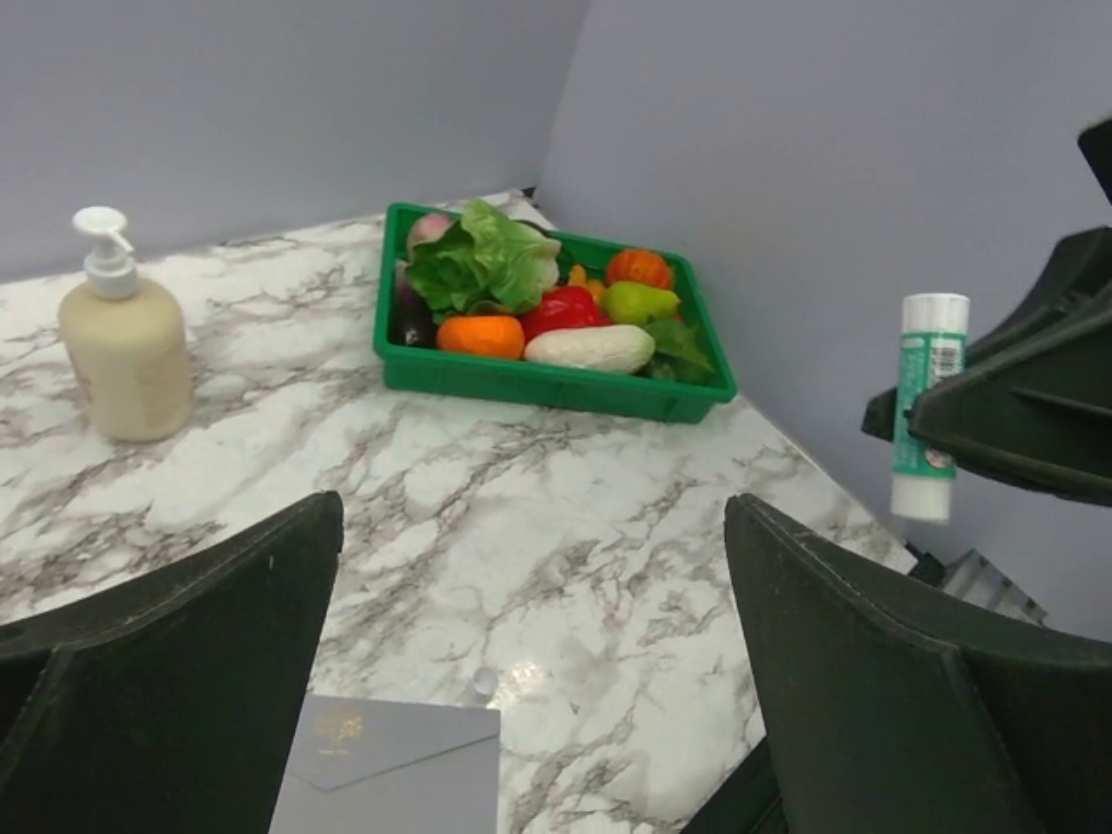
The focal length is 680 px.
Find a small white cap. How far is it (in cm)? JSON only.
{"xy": [110, 264], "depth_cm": 45.0}
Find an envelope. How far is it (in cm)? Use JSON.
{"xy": [376, 765], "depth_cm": 44.3}
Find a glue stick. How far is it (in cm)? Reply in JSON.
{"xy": [935, 317], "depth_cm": 21.8}
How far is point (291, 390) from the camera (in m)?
0.627
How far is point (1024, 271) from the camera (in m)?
0.605
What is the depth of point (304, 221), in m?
0.793
